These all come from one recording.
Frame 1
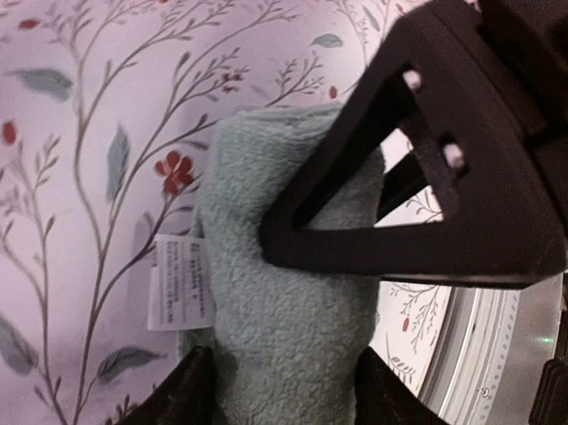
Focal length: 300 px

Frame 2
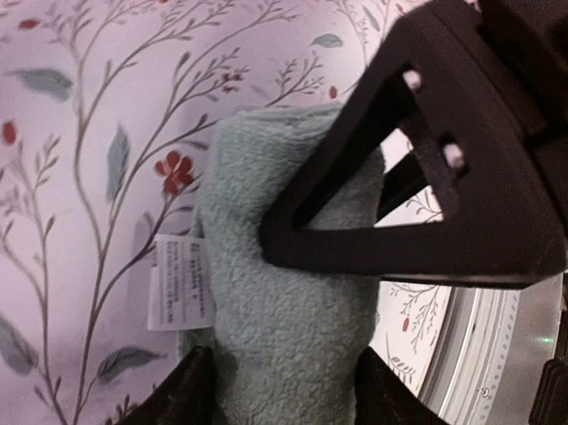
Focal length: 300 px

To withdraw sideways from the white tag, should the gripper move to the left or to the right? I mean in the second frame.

right

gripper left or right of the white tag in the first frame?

right

